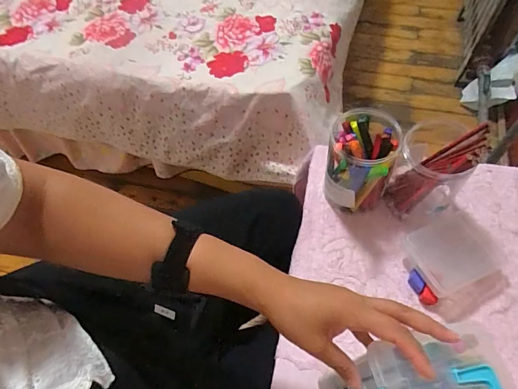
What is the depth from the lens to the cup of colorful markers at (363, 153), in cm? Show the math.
Opposite edges: (361, 107), (361, 210)
Physical size across the view ~ 15.7 cm
Apparent size = 210 - 107 = 103 px
Focal length ~ 390 px
Depth = focal length * physical size / apparent size = 390 * 15.7 / 103 = 59.4 cm
